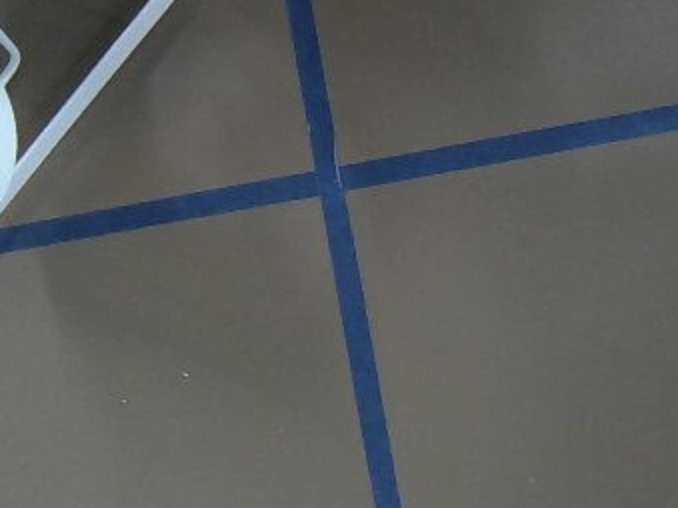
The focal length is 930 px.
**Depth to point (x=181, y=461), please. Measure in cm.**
Approximately 35 cm

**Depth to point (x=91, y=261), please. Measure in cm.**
Approximately 36 cm

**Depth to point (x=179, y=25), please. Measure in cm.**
Approximately 37 cm

